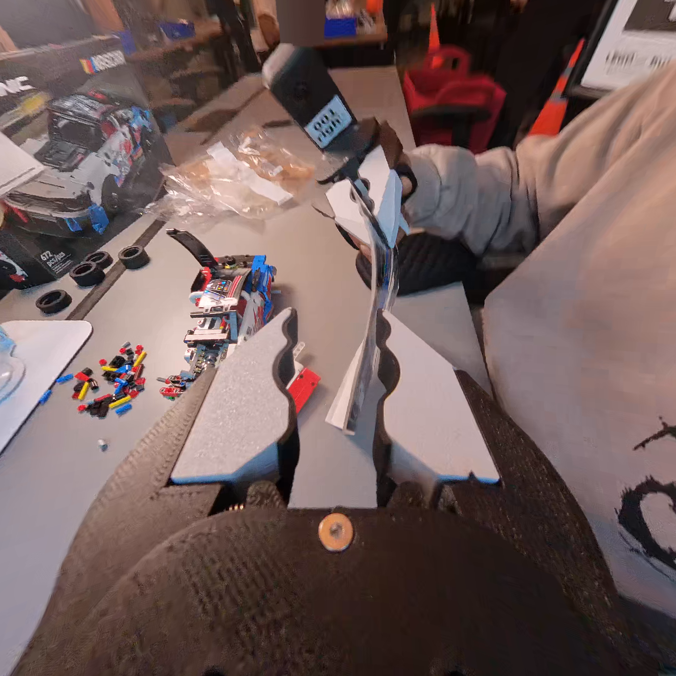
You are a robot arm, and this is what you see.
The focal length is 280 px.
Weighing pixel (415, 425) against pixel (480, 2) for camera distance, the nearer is pixel (415, 425).
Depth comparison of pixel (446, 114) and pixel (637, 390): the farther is pixel (446, 114).
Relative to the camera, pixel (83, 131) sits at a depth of 495 mm.
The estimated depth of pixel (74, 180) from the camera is 495 mm.
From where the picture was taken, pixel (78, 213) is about 510 mm away.
